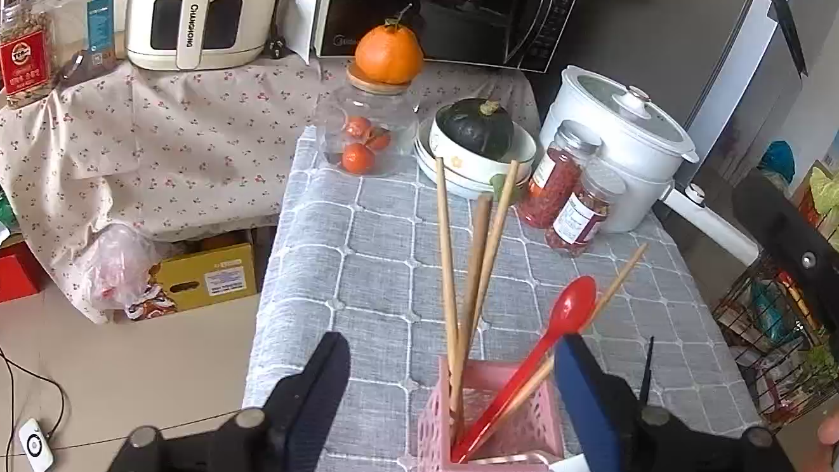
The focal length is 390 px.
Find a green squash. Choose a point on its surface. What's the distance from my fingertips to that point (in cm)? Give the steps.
Where the fingertips would meet: at (450, 343), depth ≈ 13.1 cm
Green squash: at (480, 126), depth ≈ 49.0 cm
Forward = object depth - fingertip depth = 49.0 - 13.1 = 35.9 cm
Right of the fingertips ≈ 3.8 cm
Down from the fingertips ≈ -18.3 cm
Straight-line distance = √(forward² + right² + down²) = √(35.9² + 3.8² + (-18.3)²) = 40.5 cm
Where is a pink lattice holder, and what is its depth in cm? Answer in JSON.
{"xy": [532, 427], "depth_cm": 23.9}
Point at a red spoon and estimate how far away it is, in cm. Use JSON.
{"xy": [575, 303], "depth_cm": 23.3}
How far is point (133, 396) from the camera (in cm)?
44.6
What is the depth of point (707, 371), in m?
0.42
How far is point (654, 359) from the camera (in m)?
0.42
